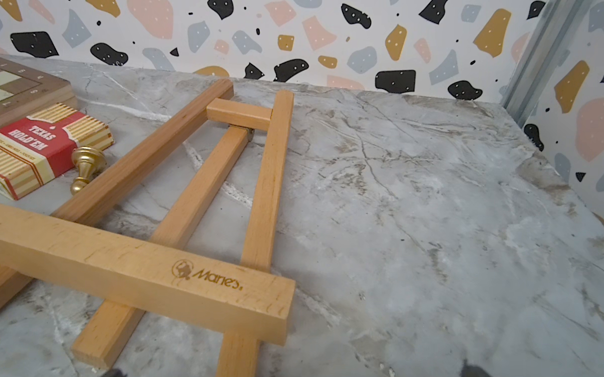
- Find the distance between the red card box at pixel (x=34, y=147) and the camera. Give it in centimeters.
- It's roughly 26.7 cm from the lens.
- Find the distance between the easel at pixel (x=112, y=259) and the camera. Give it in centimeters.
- It's roughly 16.7 cm from the lens.
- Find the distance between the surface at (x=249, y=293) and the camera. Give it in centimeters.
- It's roughly 16.0 cm from the lens.
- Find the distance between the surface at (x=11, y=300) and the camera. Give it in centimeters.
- It's roughly 19.5 cm from the lens.
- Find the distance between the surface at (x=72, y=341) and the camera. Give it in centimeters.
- It's roughly 18.2 cm from the lens.
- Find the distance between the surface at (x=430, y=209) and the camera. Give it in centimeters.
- It's roughly 29.2 cm from the lens.
